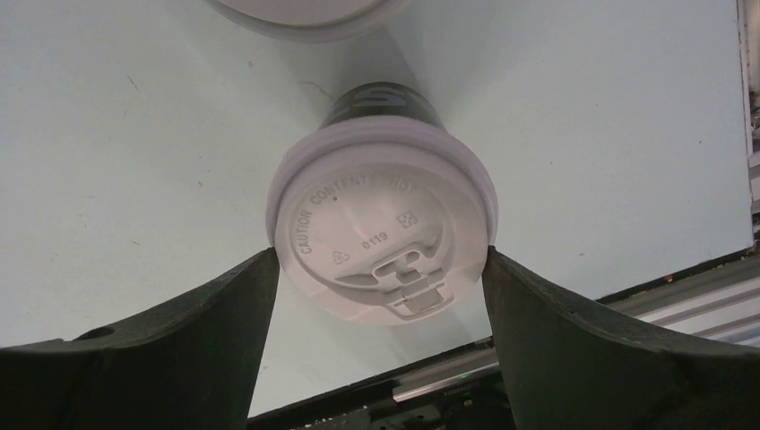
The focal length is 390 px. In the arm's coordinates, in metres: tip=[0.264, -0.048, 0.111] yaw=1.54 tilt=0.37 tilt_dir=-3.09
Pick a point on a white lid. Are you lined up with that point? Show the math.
White lid: pixel (378, 210)
Going straight down, the gripper lands at: (379, 259)
Offset right in the image ≈ 0.000 m
Offset up in the image ≈ 0.024 m
Image right, in the arm's axes = (cos(yaw), sin(yaw)) = (cos(1.54), sin(1.54)) = (0.031, 1.000)
Image up, in the arm's axes = (-sin(yaw), cos(yaw)) = (-1.000, 0.031)
Move = offset right × image right + offset up × image up = 0.000 × (0.031, 1.000) + 0.024 × (-1.000, 0.031) = (-0.024, 0.001) m
Goal = tip + move = (0.264, -0.048) + (-0.024, 0.001) = (0.240, -0.047) m
Distance to move = √((-0.024)² + 0.001²) = 0.024 m
Lined up (within 0.02 m)? 0.024 ≥ 0.02, so no
